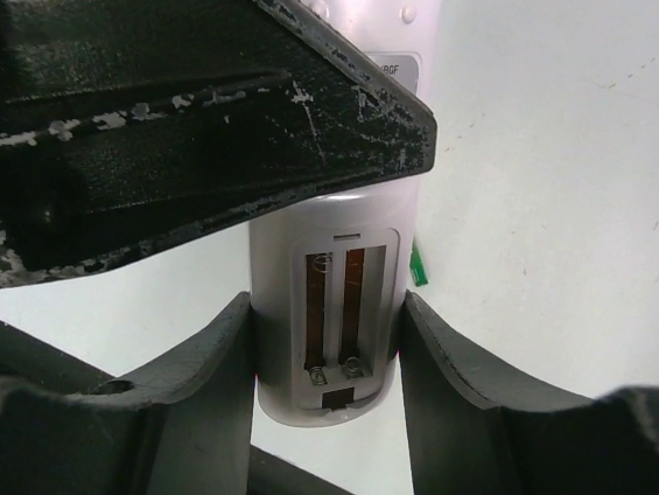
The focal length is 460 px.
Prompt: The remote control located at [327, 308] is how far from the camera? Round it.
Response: 5 in.

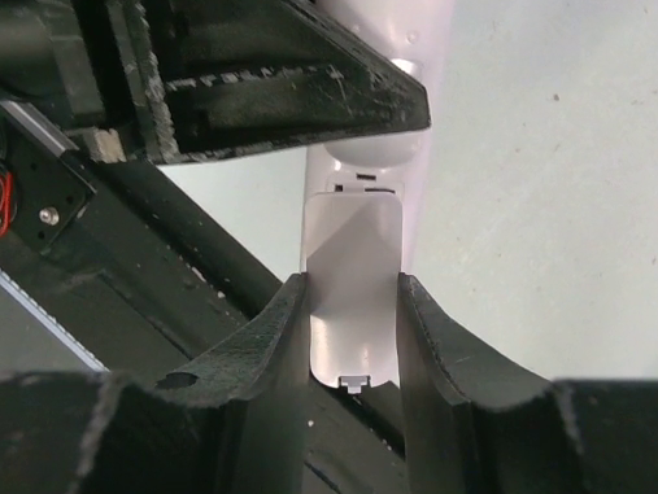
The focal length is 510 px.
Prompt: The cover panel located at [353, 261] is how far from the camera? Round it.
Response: 6 in.

